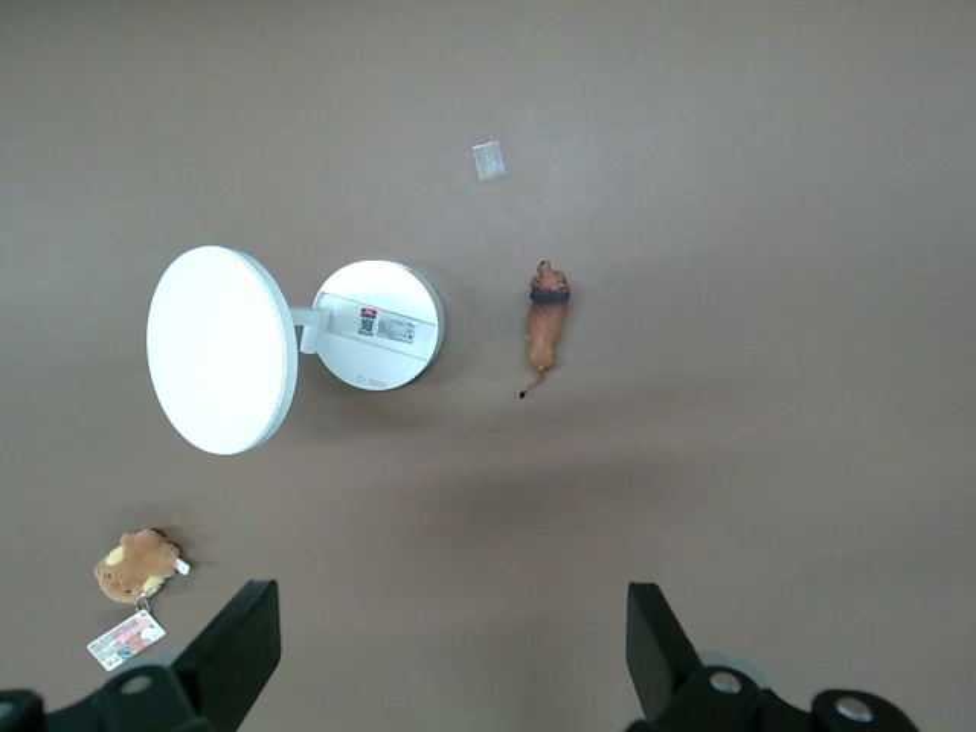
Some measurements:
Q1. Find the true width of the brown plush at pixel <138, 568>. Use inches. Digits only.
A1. 3

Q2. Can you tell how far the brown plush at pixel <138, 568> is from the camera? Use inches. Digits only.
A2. 23

